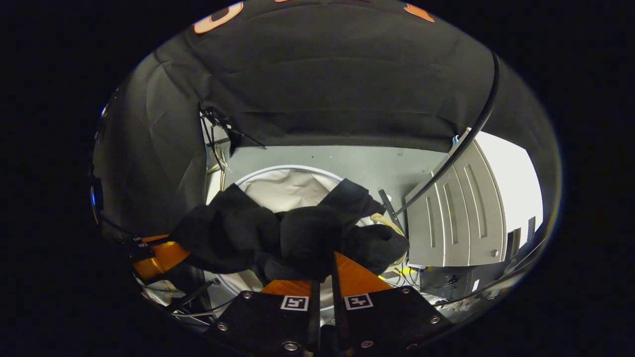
Prompt: Which lies at a shorter distance from the camera: the surface at (217, 128) or the surface at (334, 93)?
Response: The surface at (334, 93).

Prompt: Which is more close to camera, the surface at (343, 101) or the surface at (394, 153)?
Response: The surface at (343, 101).

Prompt: Who's farther from the camera here, the surface at (350, 274) or the surface at (420, 97)?
Response: The surface at (420, 97).

Prompt: What's the distance to the surface at (371, 117) from the camera position? A rough figure will do. Don't use digits.
Response: Eighty-two centimetres.

